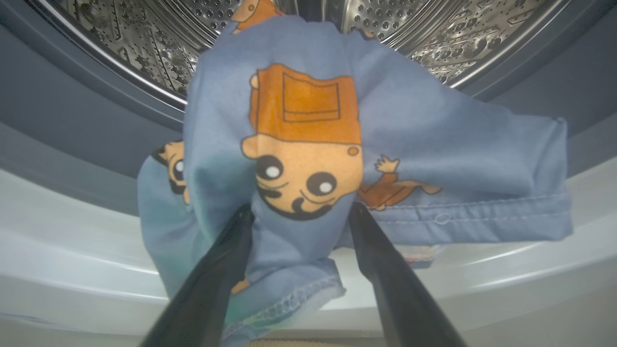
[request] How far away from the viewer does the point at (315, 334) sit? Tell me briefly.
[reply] Around 24.8 cm.
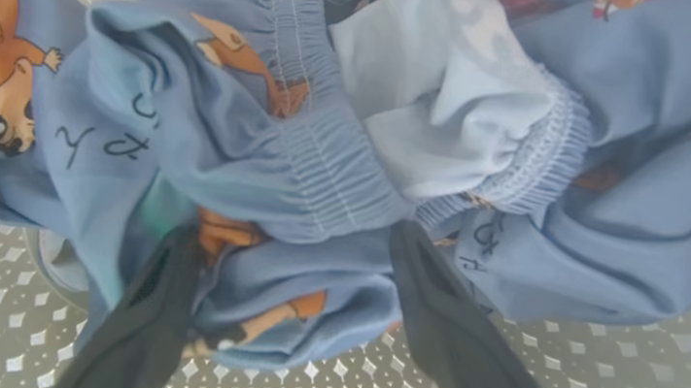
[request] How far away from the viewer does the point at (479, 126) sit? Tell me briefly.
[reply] Around 9.8 cm.
